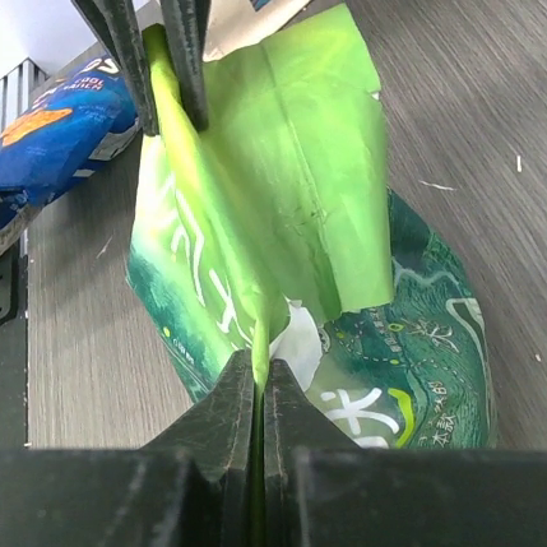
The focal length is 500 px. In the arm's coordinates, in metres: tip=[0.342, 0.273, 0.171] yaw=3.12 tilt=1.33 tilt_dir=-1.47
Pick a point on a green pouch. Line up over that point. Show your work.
Green pouch: at (277, 249)
Spot straight below the gripper: (260, 365)
Gap right in the picture ≈ 0.003 m
Gap up in the picture ≈ 0.043 m
Picture right, in the arm's axes = (cos(yaw), sin(yaw)) = (cos(3.12), sin(3.12)) = (-1.000, 0.022)
Picture up, in the arm's axes = (-sin(yaw), cos(yaw)) = (-0.022, -1.000)
Move = gap right × picture right + gap up × picture up = 0.003 × (-1.000, 0.022) + 0.043 × (-0.022, -1.000) = (-0.004, -0.043) m
New position = tip + move = (0.342, 0.273) + (-0.004, -0.043) = (0.338, 0.230) m
Distance to move = √((-0.004)² + (-0.043)²) = 0.043 m
Already lined up (within 0.02 m)? 0.043 ≥ 0.02, so no
